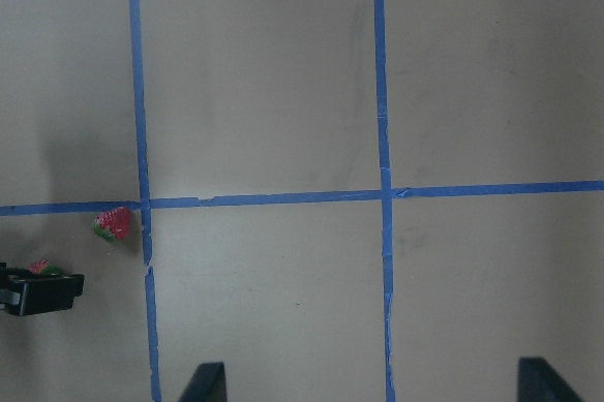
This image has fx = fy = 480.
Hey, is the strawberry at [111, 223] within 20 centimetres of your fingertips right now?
no
